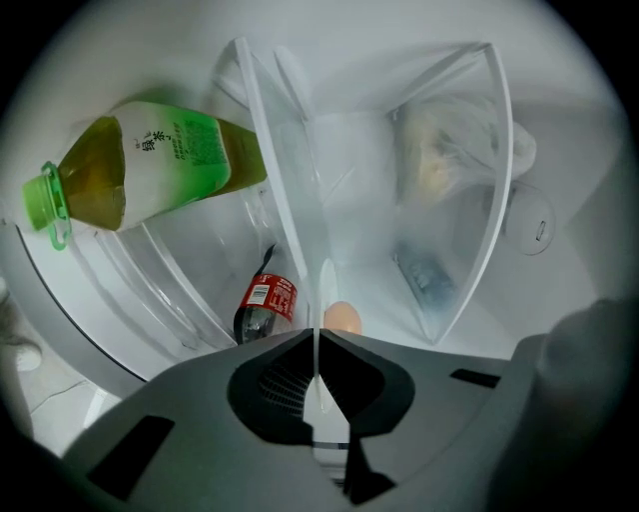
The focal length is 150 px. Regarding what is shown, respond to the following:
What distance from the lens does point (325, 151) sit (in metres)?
0.30

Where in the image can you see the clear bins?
(290, 181)

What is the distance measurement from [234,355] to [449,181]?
39.2 centimetres

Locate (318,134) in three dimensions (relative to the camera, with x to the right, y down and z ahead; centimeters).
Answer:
(0.0, -26.9, 27.8)

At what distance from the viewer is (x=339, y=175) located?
0.33 metres

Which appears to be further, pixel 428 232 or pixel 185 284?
pixel 428 232

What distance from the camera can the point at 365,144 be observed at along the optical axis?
11.15 inches

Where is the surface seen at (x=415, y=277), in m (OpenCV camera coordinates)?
(0.220, 0.046, 0.304)

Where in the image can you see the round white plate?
(323,286)

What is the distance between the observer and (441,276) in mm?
250

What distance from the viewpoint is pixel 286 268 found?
33.4 cm

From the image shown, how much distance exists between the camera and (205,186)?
0.11m

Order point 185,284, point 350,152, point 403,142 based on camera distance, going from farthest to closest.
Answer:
point 350,152, point 403,142, point 185,284

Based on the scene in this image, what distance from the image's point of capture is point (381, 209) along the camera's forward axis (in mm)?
364

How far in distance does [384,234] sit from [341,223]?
0.13m

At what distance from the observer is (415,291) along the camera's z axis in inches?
11.98

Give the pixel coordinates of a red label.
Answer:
(265, 305)

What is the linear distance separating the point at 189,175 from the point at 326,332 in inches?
6.20

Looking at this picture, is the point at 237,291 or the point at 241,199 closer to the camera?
the point at 241,199

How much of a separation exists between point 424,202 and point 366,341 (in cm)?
31.4
